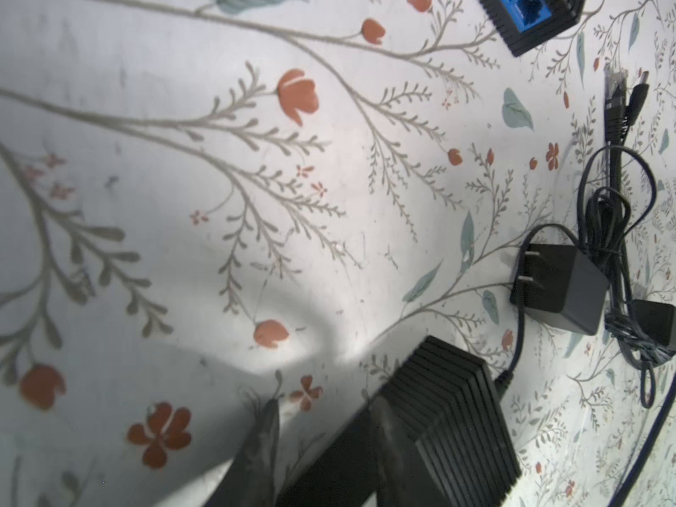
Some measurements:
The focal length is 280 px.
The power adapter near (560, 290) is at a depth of 15 centimetres.
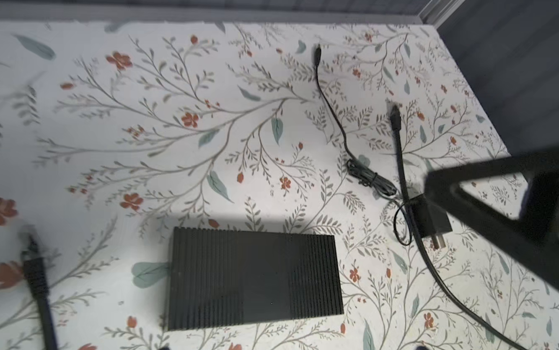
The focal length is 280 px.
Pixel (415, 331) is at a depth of 28 centimetres.
